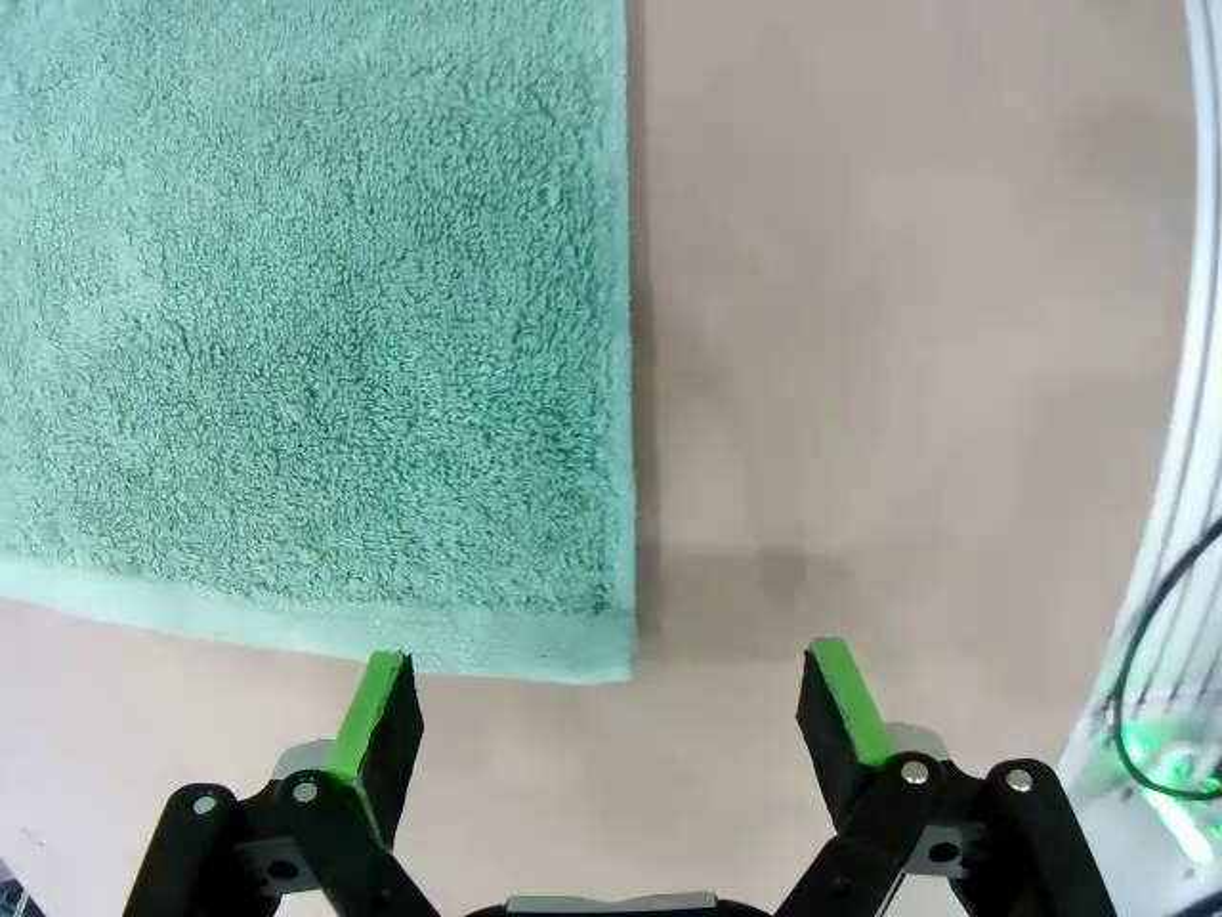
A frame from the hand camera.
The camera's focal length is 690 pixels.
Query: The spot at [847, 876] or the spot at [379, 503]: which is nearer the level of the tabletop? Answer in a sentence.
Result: The one that's lower is the spot at [379, 503].
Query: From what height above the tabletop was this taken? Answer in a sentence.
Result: The camera is 5.5 in above the tabletop.
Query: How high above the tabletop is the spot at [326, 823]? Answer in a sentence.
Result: Measured up from the tabletop, the spot at [326, 823] is at 3.2 in.
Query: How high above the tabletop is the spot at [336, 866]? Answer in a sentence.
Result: Relative to the tabletop, the height of the spot at [336, 866] is 3.5 in.
